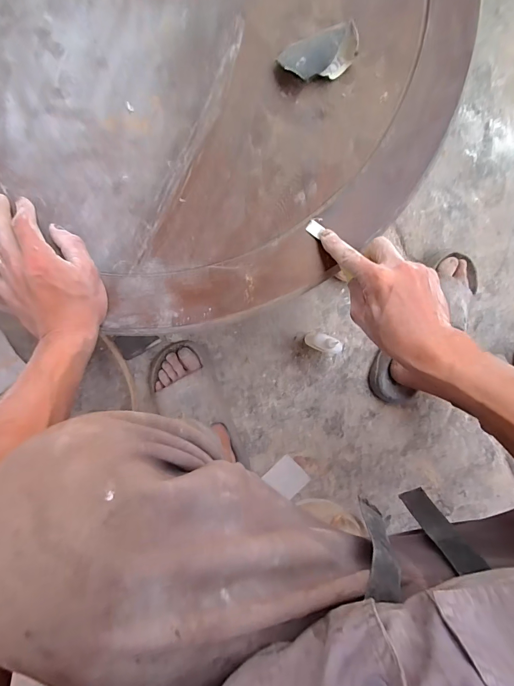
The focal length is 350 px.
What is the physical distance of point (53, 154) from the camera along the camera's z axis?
37.5 cm

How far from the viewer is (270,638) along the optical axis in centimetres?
23.3

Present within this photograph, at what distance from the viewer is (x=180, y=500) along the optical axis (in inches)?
7.42

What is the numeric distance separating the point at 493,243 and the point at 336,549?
2.088ft

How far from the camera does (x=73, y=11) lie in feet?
1.232

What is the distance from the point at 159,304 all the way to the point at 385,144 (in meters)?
0.316

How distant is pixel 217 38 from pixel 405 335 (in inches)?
14.87

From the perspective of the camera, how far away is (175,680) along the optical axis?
0.633 feet

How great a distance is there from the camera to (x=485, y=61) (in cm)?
65.9

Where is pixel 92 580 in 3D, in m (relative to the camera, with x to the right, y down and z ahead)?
(-0.071, 0.103, 0.151)

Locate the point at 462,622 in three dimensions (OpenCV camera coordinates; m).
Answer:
(0.113, 0.153, 0.191)

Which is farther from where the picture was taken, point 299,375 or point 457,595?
point 299,375

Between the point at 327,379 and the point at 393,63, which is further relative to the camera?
the point at 327,379

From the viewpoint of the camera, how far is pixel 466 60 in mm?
402

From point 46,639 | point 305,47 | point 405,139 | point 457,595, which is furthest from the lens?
point 405,139

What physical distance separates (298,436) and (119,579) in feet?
1.686

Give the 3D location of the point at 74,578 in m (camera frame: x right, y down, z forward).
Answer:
(-0.078, 0.100, 0.148)

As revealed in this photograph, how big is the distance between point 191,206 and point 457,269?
47.3 centimetres

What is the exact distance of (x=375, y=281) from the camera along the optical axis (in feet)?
1.083

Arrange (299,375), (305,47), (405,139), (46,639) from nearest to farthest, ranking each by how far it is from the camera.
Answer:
(46,639) < (305,47) < (405,139) < (299,375)

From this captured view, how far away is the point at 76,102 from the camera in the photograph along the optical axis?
14.79 inches

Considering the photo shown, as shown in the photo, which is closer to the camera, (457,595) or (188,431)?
(457,595)
